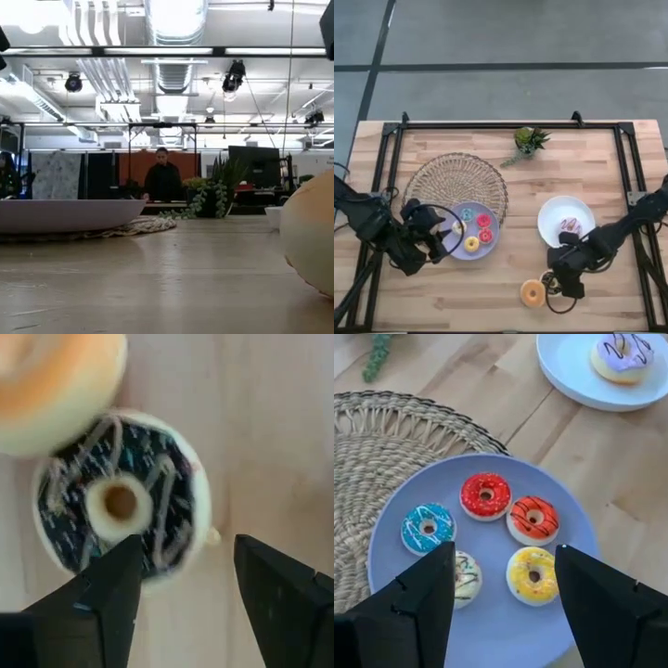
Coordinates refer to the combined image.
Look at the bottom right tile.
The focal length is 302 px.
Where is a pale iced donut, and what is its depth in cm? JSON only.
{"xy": [627, 351], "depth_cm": 39.9}
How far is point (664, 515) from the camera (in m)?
0.33
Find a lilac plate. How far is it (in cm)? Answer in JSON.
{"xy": [391, 543], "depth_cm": 26.7}
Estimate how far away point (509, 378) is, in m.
0.40
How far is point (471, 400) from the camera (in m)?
0.38
